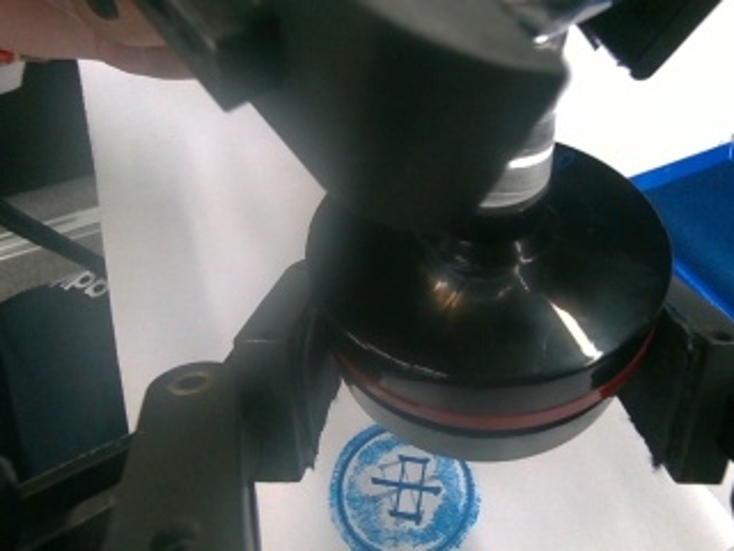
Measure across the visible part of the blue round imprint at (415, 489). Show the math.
True size: about 4.2 cm
Endpoints: (331, 489), (473, 489)
Size in the image = 473 - 331 = 142 px
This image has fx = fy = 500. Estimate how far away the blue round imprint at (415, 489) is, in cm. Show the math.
Distance = focal length * true size / size in the image = 500 * 4.2 / 142 = 14.8 cm
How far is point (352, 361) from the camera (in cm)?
7.4
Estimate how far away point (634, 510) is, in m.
0.146
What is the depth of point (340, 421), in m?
0.161
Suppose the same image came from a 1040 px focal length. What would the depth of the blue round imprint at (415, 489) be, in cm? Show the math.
Distance = focal length * true size / size in the image = 1040 * 4.2 / 142 = 30.8 cm
